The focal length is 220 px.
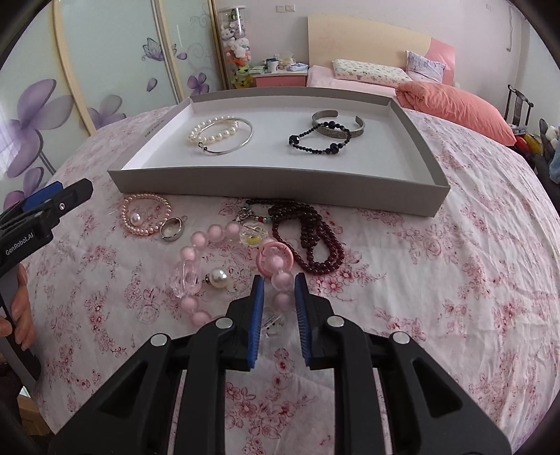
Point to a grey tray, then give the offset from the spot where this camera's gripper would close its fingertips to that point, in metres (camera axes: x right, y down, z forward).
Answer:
[280,184], offset (-0.001, -0.067, 0.025)

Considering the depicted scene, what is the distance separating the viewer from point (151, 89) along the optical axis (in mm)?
979

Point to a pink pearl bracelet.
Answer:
(145, 217)

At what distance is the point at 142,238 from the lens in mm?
160

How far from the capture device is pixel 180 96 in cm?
125.4

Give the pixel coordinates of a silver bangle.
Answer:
(242, 144)

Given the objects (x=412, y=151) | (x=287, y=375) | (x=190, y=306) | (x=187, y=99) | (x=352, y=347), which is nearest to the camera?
(x=352, y=347)

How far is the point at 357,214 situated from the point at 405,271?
5.8cm

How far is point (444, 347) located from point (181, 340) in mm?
147

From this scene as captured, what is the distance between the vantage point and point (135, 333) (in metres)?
0.110

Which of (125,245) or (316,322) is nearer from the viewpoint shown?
(316,322)

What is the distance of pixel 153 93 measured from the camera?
101.5 cm

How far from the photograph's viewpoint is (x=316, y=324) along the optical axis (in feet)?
0.260

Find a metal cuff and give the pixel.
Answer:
(338, 121)

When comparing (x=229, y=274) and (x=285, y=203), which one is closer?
(x=229, y=274)

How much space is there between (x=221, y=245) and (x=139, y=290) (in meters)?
0.074

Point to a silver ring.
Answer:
[172, 229]

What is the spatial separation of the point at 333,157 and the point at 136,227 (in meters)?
0.202

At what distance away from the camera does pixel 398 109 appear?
0.225 meters

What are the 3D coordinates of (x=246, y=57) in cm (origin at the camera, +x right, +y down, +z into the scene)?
(-30.7, -158.4, 154.1)

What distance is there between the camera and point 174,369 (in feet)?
0.198

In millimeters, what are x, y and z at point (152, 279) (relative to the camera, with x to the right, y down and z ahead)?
(-94, 39, 136)

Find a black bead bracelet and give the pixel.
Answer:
(315, 142)
